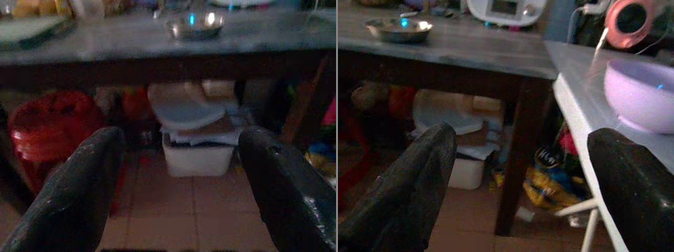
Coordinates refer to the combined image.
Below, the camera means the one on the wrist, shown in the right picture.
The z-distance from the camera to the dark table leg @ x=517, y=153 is 564mm.
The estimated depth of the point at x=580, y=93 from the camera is 332mm.
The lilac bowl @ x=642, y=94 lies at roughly 220mm from the camera.
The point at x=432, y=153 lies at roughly 73mm from the camera.
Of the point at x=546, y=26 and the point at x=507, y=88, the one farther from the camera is the point at x=546, y=26.
